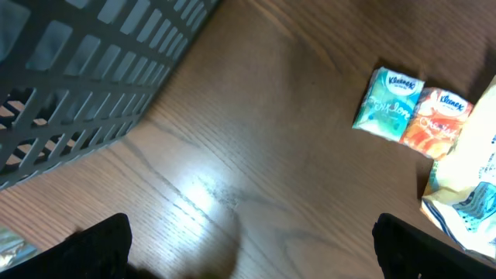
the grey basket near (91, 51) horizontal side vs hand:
left
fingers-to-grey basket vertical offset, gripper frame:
5.4 cm up
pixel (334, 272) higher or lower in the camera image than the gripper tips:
lower
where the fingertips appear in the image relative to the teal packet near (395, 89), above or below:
below
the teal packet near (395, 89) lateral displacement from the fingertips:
16.5 cm to the right
